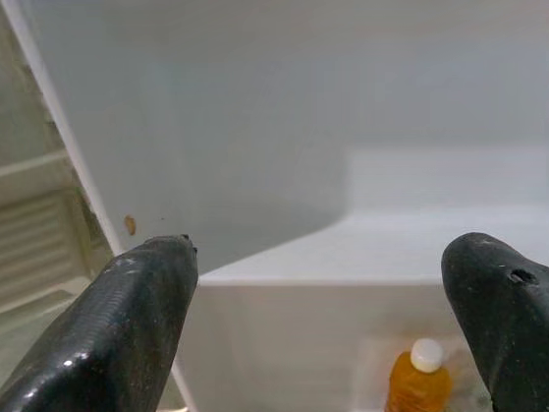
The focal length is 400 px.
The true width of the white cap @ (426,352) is 0.03 metres.
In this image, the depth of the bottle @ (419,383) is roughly 0.40 metres.
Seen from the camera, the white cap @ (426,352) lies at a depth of 0.39 metres.
